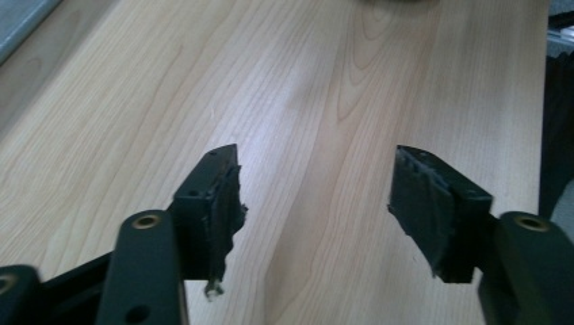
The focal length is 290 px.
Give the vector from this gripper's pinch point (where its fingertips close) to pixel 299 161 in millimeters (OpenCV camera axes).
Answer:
(-2, -2, 71)

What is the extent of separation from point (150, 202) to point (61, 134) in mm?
80

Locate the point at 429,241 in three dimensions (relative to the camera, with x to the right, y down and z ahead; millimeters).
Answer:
(40, 22, 83)

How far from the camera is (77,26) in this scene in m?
0.224

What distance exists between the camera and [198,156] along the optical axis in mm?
184

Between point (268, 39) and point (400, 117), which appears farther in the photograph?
point (268, 39)

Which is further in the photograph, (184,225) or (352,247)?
(352,247)

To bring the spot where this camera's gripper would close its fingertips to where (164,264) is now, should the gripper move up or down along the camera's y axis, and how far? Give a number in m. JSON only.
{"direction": "down", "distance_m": 0.018}

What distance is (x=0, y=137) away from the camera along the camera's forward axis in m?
0.188

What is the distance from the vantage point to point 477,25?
22.8 centimetres

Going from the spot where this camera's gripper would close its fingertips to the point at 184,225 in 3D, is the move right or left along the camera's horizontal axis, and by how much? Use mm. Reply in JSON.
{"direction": "left", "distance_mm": 35}

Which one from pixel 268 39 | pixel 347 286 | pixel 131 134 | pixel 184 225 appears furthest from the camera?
pixel 268 39

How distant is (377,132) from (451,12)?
0.427 ft

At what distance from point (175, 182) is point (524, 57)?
263 millimetres

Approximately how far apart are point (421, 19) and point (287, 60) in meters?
0.113

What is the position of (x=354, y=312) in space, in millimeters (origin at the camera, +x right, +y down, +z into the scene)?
(35, 77, 151)

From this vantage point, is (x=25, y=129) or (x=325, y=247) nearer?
(x=325, y=247)

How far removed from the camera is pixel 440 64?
0.213m

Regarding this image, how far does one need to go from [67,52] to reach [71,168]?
9.6 cm

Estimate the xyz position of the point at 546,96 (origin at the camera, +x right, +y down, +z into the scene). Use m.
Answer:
(0.181, -0.046, 0.204)

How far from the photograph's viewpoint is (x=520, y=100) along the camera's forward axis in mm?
202

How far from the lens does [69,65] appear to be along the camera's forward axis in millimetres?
210

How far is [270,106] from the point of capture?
198 millimetres

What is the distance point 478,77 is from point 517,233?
185 mm

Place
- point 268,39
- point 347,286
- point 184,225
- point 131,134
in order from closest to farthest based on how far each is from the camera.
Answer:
1. point 184,225
2. point 347,286
3. point 131,134
4. point 268,39

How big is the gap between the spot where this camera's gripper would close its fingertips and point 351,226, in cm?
7.1

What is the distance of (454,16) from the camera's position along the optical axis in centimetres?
23.1
